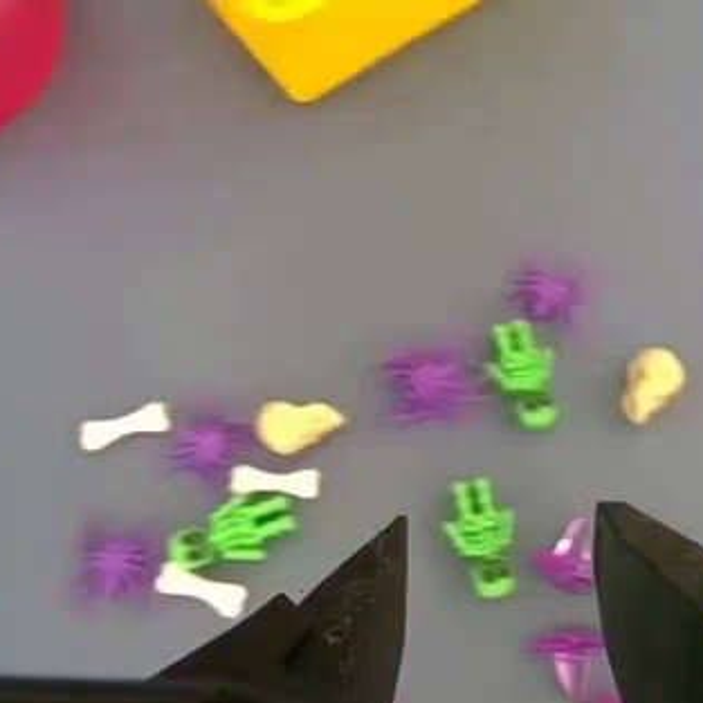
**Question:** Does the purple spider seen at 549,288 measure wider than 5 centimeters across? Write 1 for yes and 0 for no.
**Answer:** 0

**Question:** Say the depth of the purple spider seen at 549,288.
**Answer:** ~23.9 centimeters

